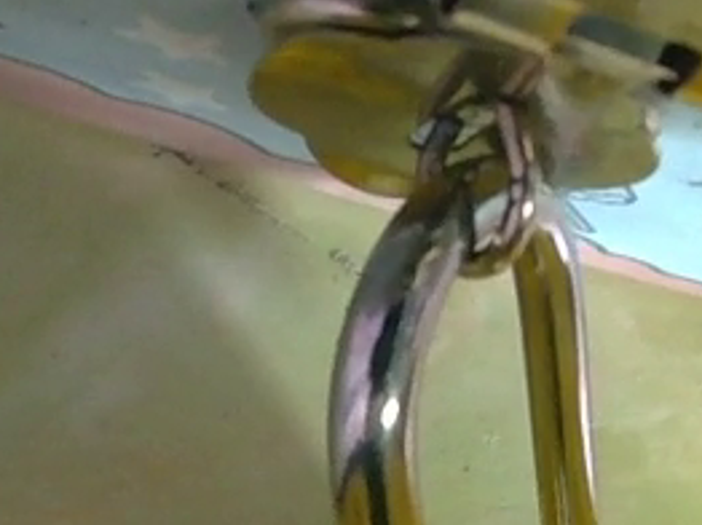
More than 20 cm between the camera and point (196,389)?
no
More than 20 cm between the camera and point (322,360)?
no
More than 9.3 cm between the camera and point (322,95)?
no
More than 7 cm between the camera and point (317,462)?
yes
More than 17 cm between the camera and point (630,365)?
no
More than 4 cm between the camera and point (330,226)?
yes
